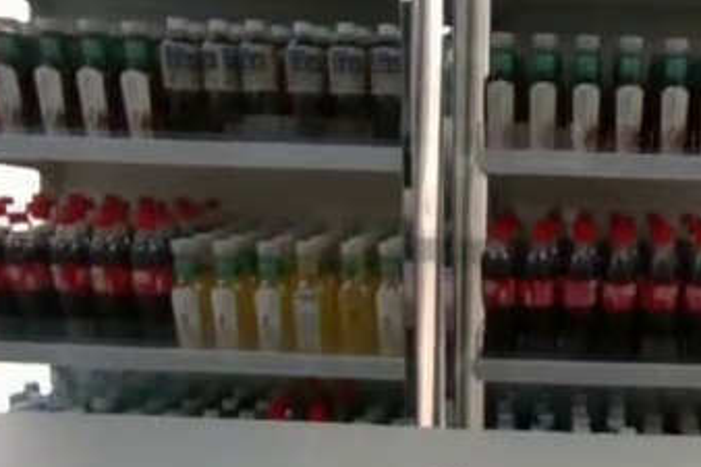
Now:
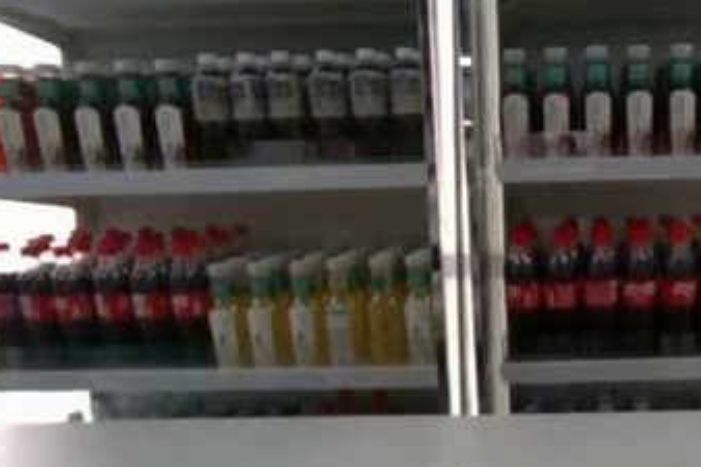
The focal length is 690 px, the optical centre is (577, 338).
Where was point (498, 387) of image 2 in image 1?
[471, 384]
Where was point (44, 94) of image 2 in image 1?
[2, 50]
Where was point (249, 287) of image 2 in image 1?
[214, 266]
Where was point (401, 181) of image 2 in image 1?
[376, 164]
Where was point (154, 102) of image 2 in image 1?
[120, 66]
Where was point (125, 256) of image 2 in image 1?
[85, 225]
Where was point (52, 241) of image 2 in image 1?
[10, 205]
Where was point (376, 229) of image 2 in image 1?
[350, 212]
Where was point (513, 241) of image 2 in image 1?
[493, 235]
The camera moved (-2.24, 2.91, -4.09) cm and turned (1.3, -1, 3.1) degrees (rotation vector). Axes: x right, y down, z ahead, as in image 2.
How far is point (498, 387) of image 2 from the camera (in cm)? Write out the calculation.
In image 1: (471, 384)
Lens distortion: small
Without the rotation = (471, 384) rotated by (-1.3, 1, -3.1) degrees = (486, 405)
Parallax in y = 405 - 387 = 18 px
Pixels from centre = 405 - 338 = 67 px
Depth = (focal length · move down - pixels from centre · move ahead) / parallax = (690 · 2.91 - 67 · (-4.09)) / 18 = (2007.9 - (-274.03)) / 18 = 2281.93 / 18 = 126.8 cm
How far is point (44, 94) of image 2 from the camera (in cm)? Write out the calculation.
In image 1: (2, 50)
Lens distortion: small
Without the rotation = (2, 50) rotated by (-1.3, 1, -3.1) degrees = (13, 103)
Parallax in x = 13 - 44 = -31 px
Pixels from centre = 13 - 577 = -564 px
Depth = (focal length · move right - pixels from centre · move ahead) / parallax = (690 · (-2.24) - (-564) · (-4.09)) / (-31) = (-1545.6 - 2306.76) / (-31) = -3852.36 / (-31) = 124.3 cm
